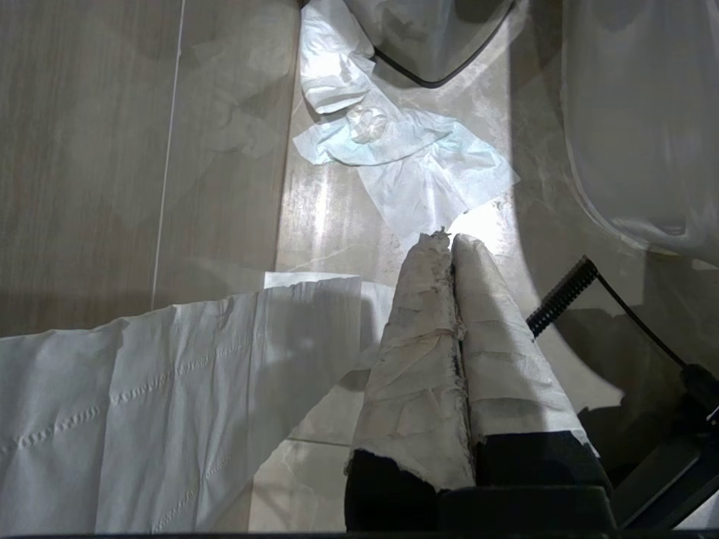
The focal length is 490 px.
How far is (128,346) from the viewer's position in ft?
0.469

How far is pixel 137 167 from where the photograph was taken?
31.7 cm

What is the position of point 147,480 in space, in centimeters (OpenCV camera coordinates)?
(-6.7, 6.7, 15.9)

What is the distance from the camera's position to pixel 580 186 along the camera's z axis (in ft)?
1.925

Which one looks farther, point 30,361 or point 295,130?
point 295,130

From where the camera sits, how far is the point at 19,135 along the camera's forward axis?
0.743 ft

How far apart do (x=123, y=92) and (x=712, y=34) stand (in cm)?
34.0

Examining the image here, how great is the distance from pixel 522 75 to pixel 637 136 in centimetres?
19.9

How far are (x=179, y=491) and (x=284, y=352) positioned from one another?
0.125 m

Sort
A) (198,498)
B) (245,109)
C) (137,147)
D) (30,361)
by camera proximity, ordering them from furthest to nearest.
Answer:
1. (245,109)
2. (137,147)
3. (198,498)
4. (30,361)

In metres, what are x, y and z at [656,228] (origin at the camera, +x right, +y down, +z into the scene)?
(0.326, -0.045, 0.505)

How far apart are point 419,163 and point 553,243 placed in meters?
0.197

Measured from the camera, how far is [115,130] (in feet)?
0.954

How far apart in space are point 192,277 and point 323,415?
0.996 ft

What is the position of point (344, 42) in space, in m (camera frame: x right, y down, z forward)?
(-0.016, -0.274, 0.590)

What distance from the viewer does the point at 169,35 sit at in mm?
333

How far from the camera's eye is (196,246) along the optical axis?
412mm

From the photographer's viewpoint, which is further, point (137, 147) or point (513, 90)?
point (513, 90)

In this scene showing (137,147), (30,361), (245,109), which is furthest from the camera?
(245,109)

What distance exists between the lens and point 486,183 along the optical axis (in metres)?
0.597

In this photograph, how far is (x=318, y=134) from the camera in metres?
0.612

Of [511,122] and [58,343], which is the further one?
[511,122]

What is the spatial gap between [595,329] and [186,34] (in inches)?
21.22
